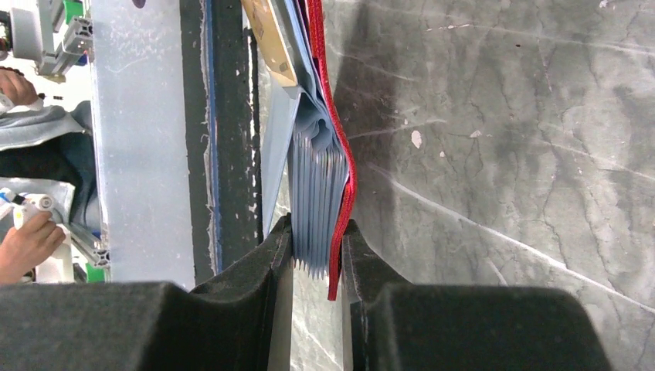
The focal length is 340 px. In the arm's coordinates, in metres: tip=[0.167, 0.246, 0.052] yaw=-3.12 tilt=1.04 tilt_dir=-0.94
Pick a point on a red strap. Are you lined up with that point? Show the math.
Red strap: at (319, 53)
Going straight down, the gripper lands at: (381, 213)
Error right in the picture ≈ 0.024 m (as if seen from straight overhead; perspective puts the point's pixel left of the landing spot)
Error up in the picture ≈ 0.064 m
Picture right, in the arm's axes = (cos(yaw), sin(yaw)) = (cos(-3.12), sin(-3.12)) = (-1.000, -0.022)
Picture up, in the arm's axes = (-sin(yaw), cos(yaw)) = (0.022, -1.000)
Move = error right × picture right + error up × picture up = 0.024 × (-1.000, -0.022) + 0.064 × (0.022, -1.000) = (-0.023, -0.065) m
New position = tip + move = (0.167, 0.246) + (-0.023, -0.065) = (0.144, 0.181) m
Distance to move = √((-0.023)² + (-0.065)²) = 0.069 m
Lined up (within 0.02 m)? 0.069 ≥ 0.02, so no
